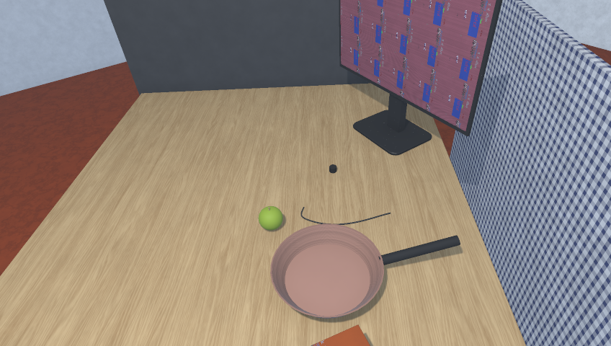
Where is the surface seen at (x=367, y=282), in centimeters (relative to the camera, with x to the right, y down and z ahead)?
(13.4, 23.5, 82.5)

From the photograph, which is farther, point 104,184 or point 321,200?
point 104,184

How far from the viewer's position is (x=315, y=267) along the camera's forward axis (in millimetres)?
865

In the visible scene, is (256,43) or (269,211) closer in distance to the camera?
(269,211)

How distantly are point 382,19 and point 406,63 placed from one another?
0.144 metres

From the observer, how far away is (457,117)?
0.991 m

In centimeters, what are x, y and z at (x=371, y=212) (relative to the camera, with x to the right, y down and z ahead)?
(17.0, 10.1, 99.1)

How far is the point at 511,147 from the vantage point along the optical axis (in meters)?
1.158

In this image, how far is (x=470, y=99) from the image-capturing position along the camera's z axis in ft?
3.062

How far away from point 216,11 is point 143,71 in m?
0.410

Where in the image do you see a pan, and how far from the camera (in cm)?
(335, 269), 85.8 cm

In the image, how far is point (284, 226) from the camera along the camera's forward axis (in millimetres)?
973

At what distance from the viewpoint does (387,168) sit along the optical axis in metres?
1.124

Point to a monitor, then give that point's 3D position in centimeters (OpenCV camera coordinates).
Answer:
(418, 62), at (30.3, -29.7, 103.5)

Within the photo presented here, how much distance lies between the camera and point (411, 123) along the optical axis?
1278mm

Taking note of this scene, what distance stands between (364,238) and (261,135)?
1.917ft

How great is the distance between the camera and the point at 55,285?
88.1cm

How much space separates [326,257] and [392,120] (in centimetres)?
56.3

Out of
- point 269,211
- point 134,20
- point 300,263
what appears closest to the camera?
point 300,263
